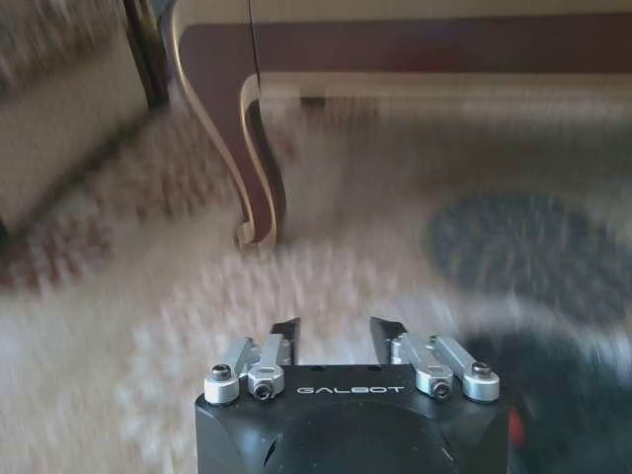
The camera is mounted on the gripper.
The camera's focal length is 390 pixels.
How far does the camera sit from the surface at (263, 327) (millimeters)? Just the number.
594
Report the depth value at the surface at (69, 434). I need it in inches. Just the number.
18.9
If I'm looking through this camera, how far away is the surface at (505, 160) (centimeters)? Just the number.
92.9
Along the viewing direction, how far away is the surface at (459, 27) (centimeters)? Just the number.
44.3
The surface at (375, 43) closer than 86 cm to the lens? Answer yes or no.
Yes
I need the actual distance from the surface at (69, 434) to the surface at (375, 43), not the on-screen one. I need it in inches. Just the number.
24.1
